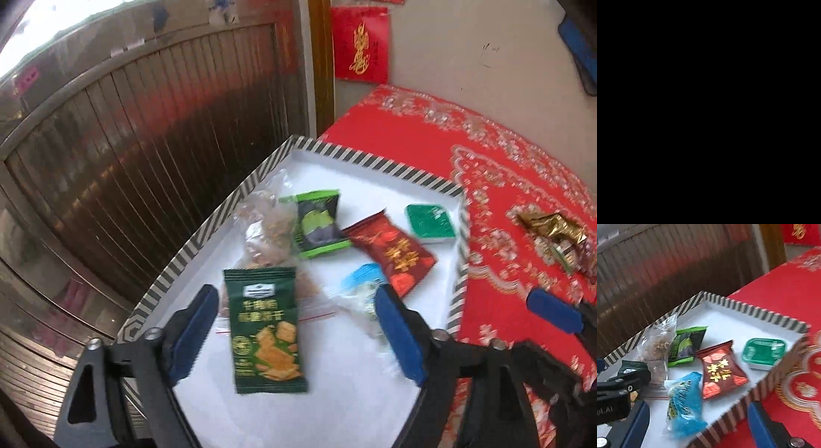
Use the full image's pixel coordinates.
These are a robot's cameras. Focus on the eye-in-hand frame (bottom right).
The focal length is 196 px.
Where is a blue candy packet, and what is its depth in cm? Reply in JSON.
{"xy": [685, 405], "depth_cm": 19.9}
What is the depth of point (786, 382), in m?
0.203
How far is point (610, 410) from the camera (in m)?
0.125
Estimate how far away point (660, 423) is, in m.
0.219
